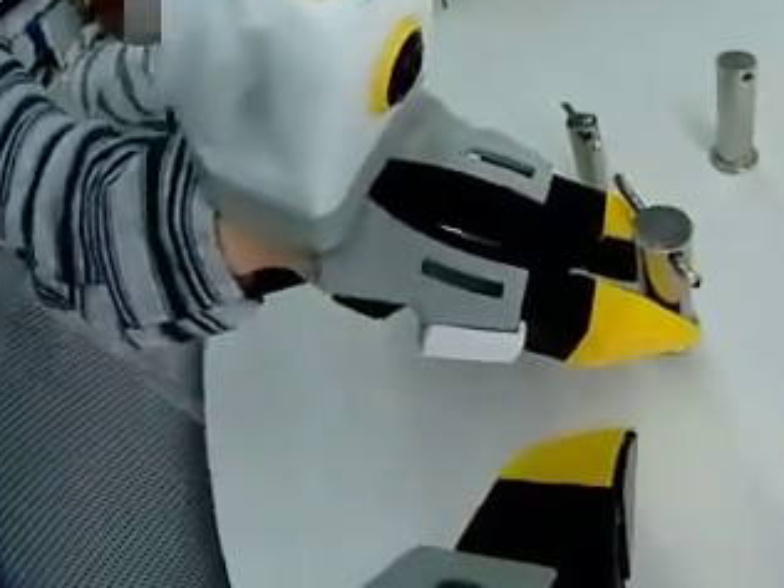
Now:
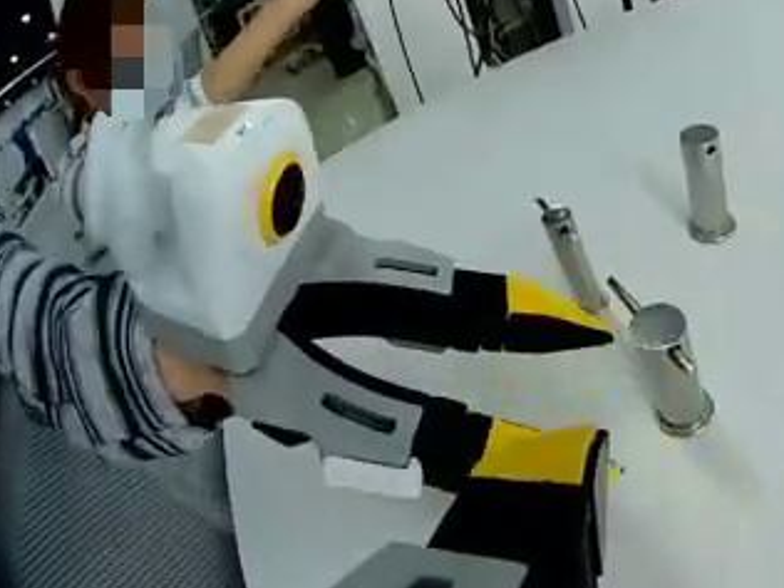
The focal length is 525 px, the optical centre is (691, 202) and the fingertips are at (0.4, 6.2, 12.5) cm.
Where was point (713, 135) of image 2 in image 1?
[750, 63]
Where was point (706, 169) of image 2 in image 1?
[739, 97]
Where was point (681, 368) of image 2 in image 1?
[680, 275]
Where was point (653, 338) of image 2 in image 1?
[655, 241]
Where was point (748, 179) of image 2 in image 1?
[775, 116]
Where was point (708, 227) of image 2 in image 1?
[730, 156]
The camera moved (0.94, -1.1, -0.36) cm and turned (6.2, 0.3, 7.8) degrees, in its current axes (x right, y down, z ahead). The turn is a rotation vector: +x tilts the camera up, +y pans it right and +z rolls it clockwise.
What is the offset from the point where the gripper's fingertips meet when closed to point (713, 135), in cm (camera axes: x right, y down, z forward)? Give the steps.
Same point in image 1: (750, 63)
Lens distortion: too large to triangulate
Depth by eye ≈ 26.0 cm
Right of the camera = (x − centre x) × depth ÷ focal length = (713 − 691) × 26.0 ÷ 525 = 1.1 cm
Down from the camera = (y − centre y) × depth ÷ focal length = (135 − 202) × 26.0 ÷ 525 = -3.3 cm
Offset = (right, down, depth) − fingertips = (1.1, -3.3, 26.0) − (0.4, 6.2, 12.5) = (0.7, -9.5, 13.5) cm
Is that point where the fingertips would close? no
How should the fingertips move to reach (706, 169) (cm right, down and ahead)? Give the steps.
Same point in image 1: (739, 97)
Lens distortion: too large to triangulate
Depth by eye ≈ 26.5 cm
Right of the camera = (x − centre x) × depth ÷ focal length = (706 − 691) × 26.5 ÷ 525 = 0.8 cm
Down from the camera = (y − centre y) × depth ÷ focal length = (169 − 202) × 26.5 ÷ 525 = -1.7 cm
Offset = (right, down, depth) − fingertips = (0.8, -1.7, 26.5) − (0.4, 6.2, 12.5) = (0.4, -7.9, 14.0) cm
Is that point where the fingertips would close? no
